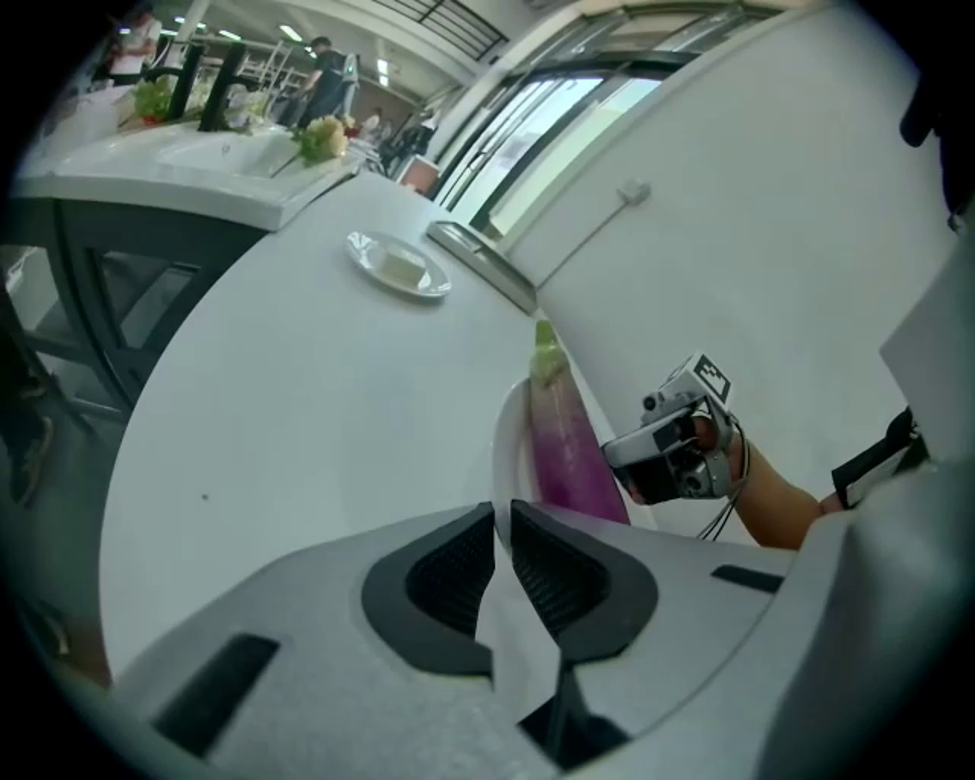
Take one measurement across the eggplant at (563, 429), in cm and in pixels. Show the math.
Physical size: about 3.7 cm
Edges: (533, 442), (588, 420)
Size in the image = sqrt((588 - 533)^2 + (442 - 420)^2) = 59 px
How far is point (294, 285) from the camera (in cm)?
15.8
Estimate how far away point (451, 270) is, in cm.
40.5
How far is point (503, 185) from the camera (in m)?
1.49
